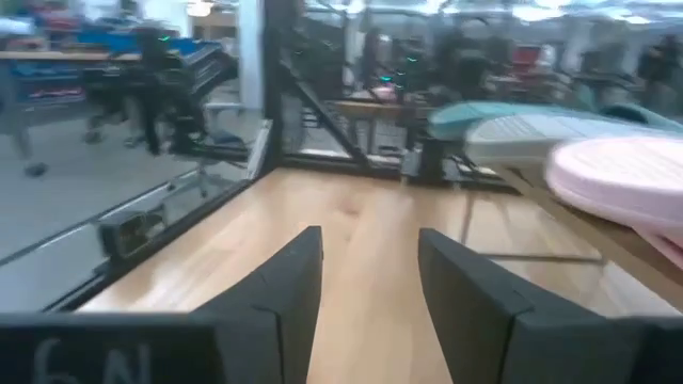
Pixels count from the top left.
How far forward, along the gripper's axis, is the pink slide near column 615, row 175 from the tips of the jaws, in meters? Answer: About 0.058 m
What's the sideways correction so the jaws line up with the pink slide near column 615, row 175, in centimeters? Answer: Right: 11.8 cm
